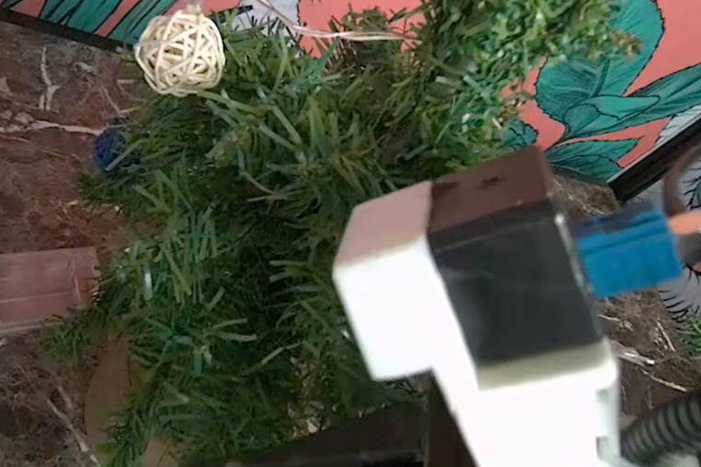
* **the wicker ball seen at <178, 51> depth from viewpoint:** 22.3 cm
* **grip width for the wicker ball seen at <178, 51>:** 3.1 cm
